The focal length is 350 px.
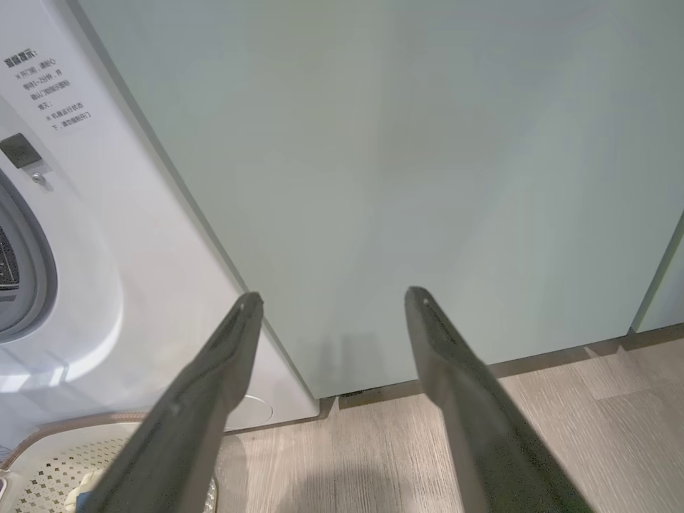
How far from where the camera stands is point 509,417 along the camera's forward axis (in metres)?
0.070

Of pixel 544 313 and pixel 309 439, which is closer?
pixel 544 313

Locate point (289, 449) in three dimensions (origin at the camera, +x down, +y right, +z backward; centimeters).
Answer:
(29.2, -7.9, -52.1)

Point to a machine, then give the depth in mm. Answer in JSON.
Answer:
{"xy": [156, 276], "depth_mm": 312}

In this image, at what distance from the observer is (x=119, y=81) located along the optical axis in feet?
0.684

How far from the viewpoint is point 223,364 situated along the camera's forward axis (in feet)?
0.256

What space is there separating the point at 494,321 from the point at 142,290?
0.372 meters

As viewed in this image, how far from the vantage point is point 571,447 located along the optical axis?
0.442m

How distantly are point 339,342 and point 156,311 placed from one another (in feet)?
0.642

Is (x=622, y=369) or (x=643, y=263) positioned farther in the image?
(x=622, y=369)

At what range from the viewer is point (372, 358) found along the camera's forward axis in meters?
0.427

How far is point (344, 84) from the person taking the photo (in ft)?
0.727

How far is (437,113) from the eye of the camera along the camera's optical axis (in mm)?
239

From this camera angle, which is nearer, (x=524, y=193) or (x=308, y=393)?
(x=524, y=193)

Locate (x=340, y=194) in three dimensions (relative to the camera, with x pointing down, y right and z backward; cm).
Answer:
(-4.8, -0.1, -27.4)

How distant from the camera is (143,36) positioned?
0.639ft

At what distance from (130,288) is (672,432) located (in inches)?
25.72

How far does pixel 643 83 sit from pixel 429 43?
160 mm
